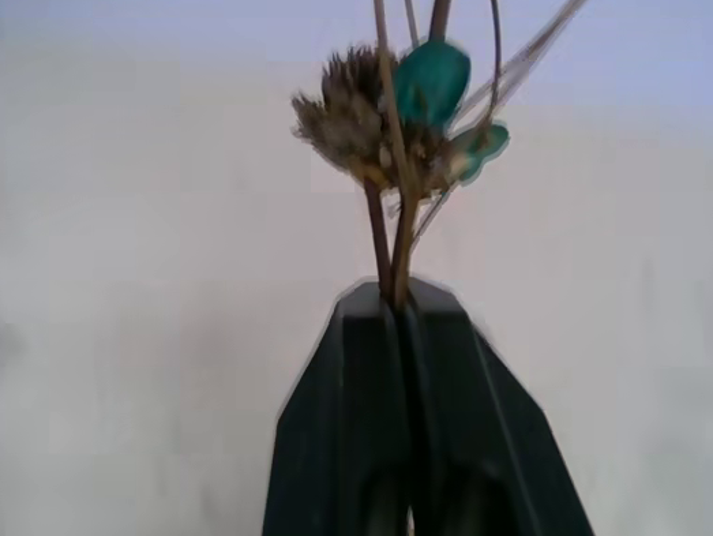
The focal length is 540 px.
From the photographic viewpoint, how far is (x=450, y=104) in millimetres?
84

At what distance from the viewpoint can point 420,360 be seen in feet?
0.226

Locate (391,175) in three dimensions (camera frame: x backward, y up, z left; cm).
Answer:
(-8.6, 1.5, -0.6)

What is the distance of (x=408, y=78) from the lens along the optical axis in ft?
0.270

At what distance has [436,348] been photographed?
7.0 cm

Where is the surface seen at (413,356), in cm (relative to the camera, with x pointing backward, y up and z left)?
(-7.0, -1.1, -0.7)

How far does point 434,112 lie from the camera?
83 millimetres

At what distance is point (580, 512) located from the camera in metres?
0.062

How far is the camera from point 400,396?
0.218 ft

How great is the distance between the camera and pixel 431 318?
7.4cm

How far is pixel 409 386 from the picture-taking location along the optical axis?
0.069m
